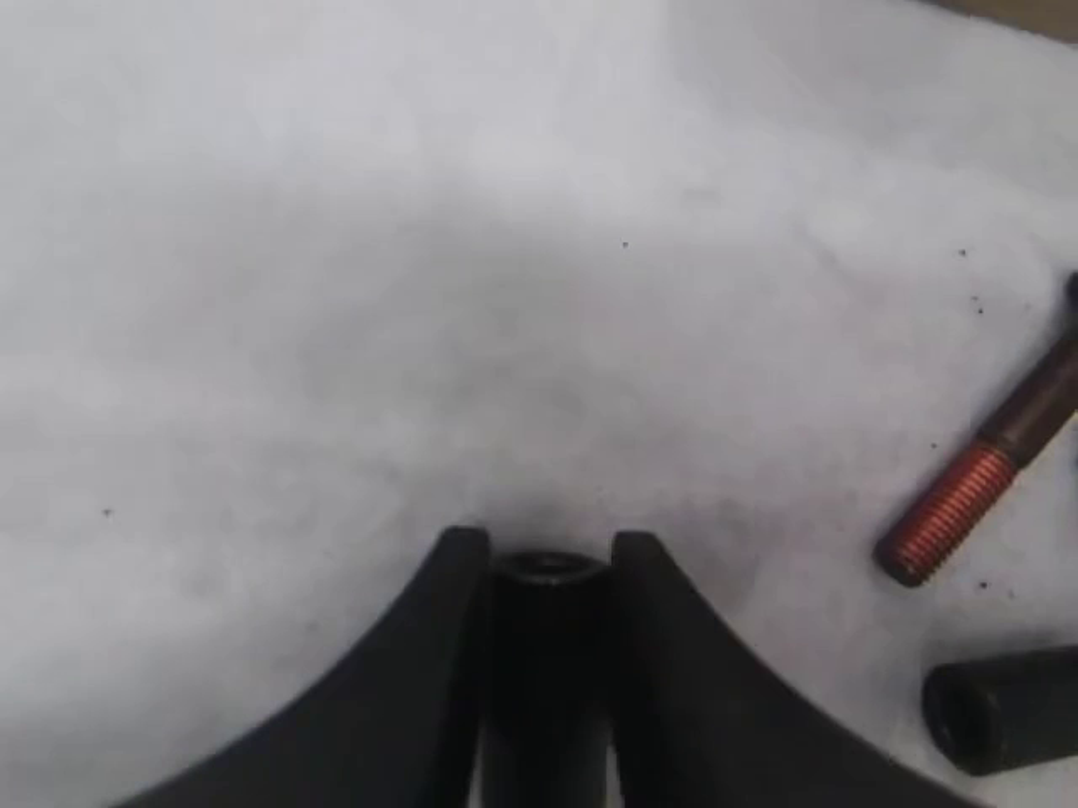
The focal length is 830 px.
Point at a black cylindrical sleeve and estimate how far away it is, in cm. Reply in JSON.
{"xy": [543, 675], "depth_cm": 10.2}
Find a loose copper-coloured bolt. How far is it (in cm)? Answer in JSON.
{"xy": [994, 473], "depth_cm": 14.2}
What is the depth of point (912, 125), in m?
0.15
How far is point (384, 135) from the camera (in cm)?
12.4
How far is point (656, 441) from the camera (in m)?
0.14
